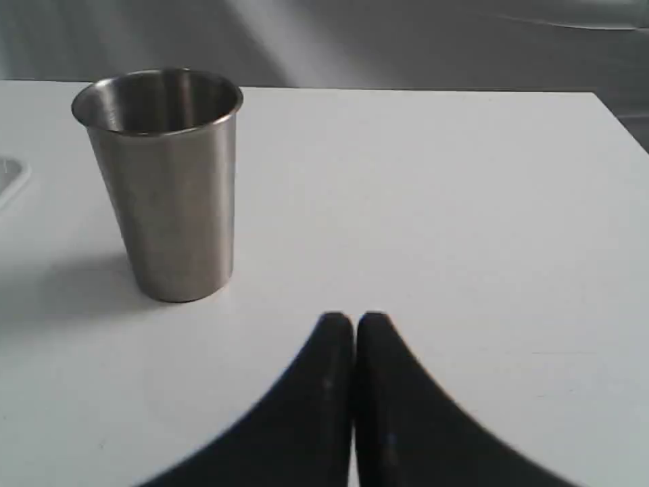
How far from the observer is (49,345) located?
34.9cm

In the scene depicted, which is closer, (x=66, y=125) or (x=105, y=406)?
(x=105, y=406)

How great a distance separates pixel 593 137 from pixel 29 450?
0.57m

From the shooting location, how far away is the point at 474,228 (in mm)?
470

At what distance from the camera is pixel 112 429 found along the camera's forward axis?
0.31m

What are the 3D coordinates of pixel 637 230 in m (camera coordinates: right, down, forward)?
(0.253, -0.010, 0.482)

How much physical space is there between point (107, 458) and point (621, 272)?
35.5 cm

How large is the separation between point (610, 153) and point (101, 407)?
1.689 ft

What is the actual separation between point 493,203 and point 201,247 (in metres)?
0.26

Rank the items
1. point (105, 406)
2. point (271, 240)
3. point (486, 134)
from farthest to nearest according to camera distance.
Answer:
point (486, 134)
point (271, 240)
point (105, 406)

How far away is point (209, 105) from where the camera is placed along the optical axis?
36.6 cm

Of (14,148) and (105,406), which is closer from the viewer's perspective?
(105,406)

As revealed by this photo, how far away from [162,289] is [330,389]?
30.3 cm

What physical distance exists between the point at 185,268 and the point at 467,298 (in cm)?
18.3

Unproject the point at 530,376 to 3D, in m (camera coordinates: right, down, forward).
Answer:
(0.119, 0.077, 0.349)

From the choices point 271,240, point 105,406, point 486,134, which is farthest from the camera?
point 486,134

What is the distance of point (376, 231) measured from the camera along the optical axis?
45.9 cm

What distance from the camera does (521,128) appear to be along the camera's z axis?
0.63 m

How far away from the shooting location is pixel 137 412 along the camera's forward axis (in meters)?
0.32

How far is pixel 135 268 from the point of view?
0.38 metres

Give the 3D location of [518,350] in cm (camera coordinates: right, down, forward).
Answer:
(11.8, 6.5, 36.6)

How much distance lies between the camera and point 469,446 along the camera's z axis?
0.238 ft

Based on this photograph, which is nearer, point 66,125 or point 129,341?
point 129,341
